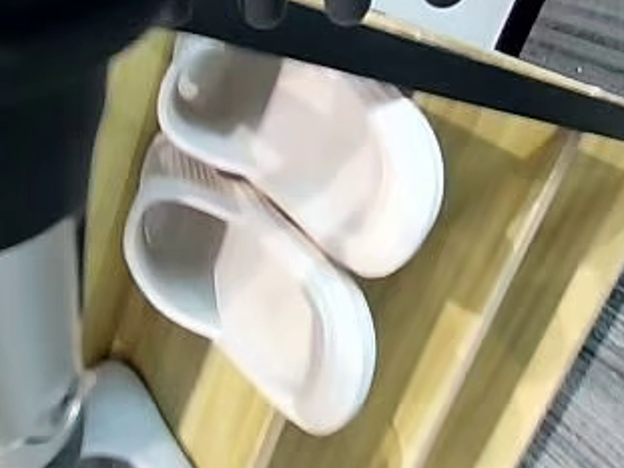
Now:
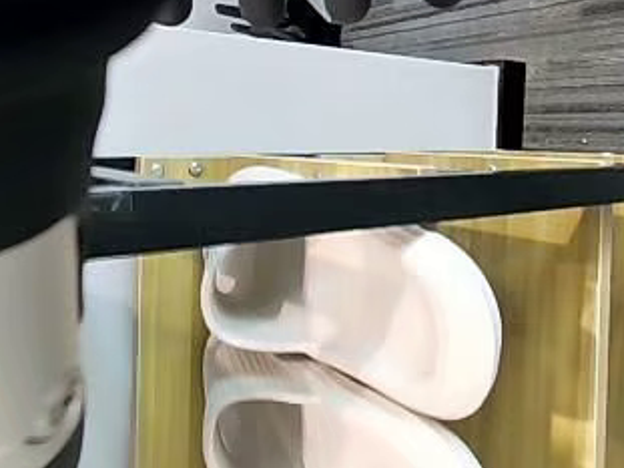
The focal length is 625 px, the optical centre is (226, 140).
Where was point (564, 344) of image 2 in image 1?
[484, 244]
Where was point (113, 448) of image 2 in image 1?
hidden
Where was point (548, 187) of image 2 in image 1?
[532, 96]
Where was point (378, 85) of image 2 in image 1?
out of view
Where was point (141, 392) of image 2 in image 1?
hidden
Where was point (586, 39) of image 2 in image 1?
out of view
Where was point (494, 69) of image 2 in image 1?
out of view
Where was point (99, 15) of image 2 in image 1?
on the gripper
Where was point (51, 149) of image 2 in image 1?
on the gripper
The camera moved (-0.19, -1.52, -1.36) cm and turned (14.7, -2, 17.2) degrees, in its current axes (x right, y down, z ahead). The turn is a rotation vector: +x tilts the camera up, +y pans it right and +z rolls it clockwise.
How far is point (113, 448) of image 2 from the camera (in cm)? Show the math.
In image 1: hidden, so can't triangulate
Depth ~ 46.3 cm
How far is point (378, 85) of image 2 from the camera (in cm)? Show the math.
In image 1: out of view, so can't triangulate
Depth ~ 63.3 cm
